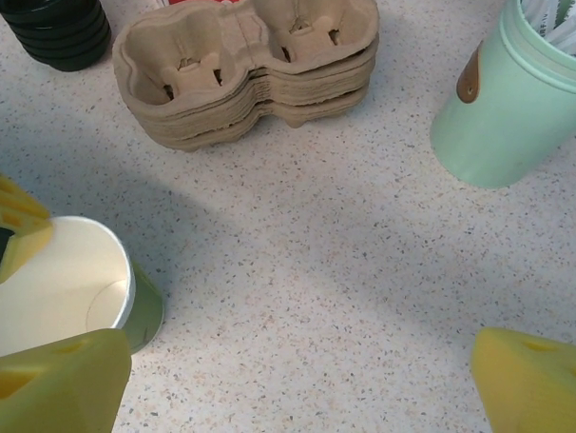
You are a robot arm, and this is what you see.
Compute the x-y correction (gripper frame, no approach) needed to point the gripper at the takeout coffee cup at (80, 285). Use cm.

Shift 17.0 cm left and 11.1 cm down.

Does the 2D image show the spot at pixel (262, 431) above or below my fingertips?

The spot at pixel (262, 431) appears below the fingertips in the 2D image.

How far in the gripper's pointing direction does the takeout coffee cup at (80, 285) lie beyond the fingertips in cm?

About 16.5 cm, forward only.

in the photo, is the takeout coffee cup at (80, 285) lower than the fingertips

No.

